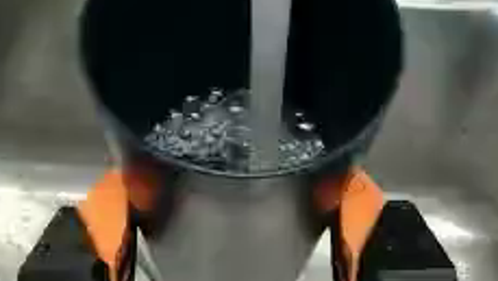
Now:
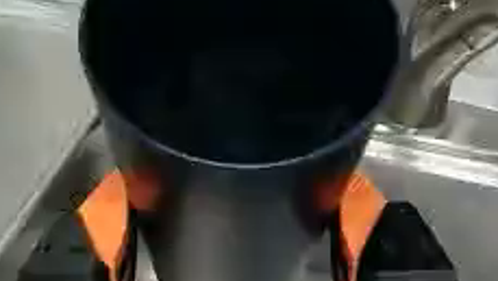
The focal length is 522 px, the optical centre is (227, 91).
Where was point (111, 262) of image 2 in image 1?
on the gripper
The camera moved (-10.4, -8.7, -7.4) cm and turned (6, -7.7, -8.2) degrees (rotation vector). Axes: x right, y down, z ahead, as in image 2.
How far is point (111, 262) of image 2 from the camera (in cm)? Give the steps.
Match in image 1: it moves with the camera, so can't triangulate
Depth by eye: about 14.2 cm
